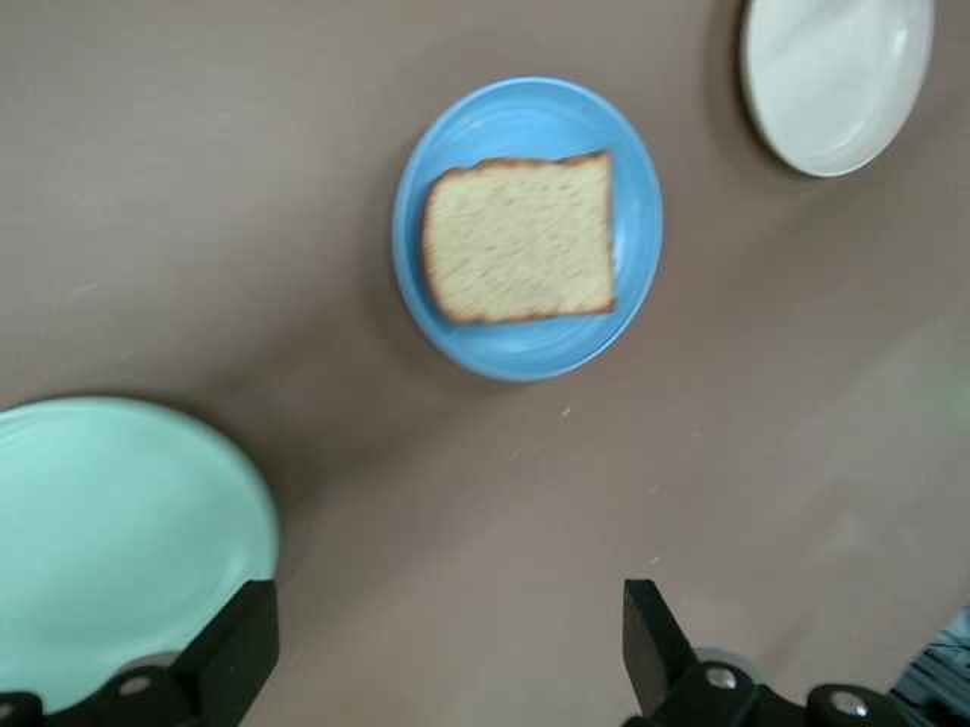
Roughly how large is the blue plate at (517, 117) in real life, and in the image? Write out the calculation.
Physical size ≈ 20.1 cm
Opposite edges: (527, 78), (527, 379)
Size in pixels = 379 - 78 = 301 px
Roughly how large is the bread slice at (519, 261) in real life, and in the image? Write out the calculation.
Physical size ≈ 10.9 cm
Opposite edges: (513, 157), (523, 320)
Size in pixels = √((523 - 513)² + (320 - 157)²) = 163 px
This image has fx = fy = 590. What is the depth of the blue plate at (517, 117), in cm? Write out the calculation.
Depth = focal length × physical size / size in pixels = 590 × 20.1 / 301 = 39.4 cm
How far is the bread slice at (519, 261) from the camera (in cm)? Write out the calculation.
Depth = focal length × physical size / size in pixels = 590 × 10.9 / 163 = 39.5 cm
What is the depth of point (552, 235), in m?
0.406
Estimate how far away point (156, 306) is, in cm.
34.1
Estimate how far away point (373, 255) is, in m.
0.384
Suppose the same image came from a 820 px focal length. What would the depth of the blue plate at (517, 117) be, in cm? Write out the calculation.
Depth = focal length × physical size / size in pixels = 820 × 20.1 / 301 = 54.8 cm
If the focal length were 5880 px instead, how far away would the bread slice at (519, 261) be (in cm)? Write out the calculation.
Depth = focal length × physical size / size in pixels = 5880 × 10.9 / 163 = 393.2 cm
